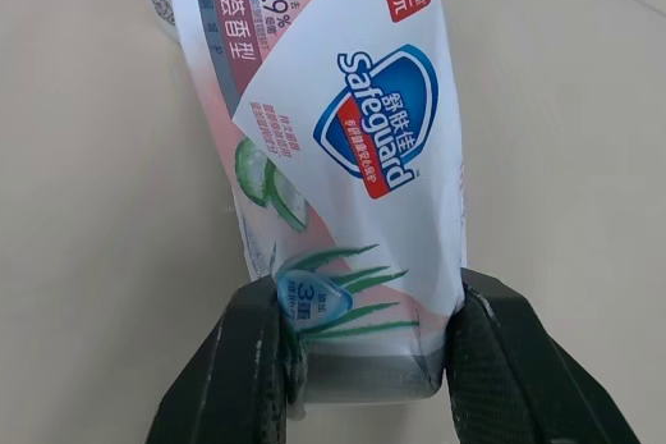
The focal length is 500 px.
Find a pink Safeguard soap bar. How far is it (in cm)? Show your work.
Position in the image: (311, 28)
Opposite edges: (228, 174), (460, 135)
Span in the image = sqrt((460 - 228)^2 + (174 - 135)^2) = 235 px
True span: about 4.1 cm
Distance = focal length * true span / span in the image = 500 * 4.1 / 235 = 8.7 cm
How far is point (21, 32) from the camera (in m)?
0.129
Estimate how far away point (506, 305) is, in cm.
7.3
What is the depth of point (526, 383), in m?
0.062
